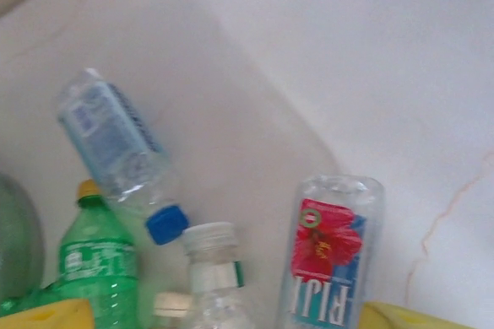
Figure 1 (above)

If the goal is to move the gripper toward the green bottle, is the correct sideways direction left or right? left
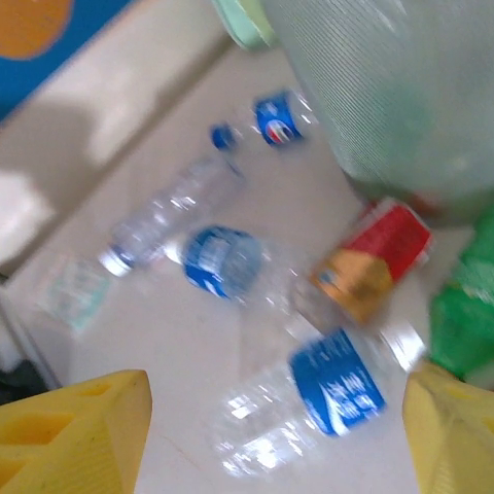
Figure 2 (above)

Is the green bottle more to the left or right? right
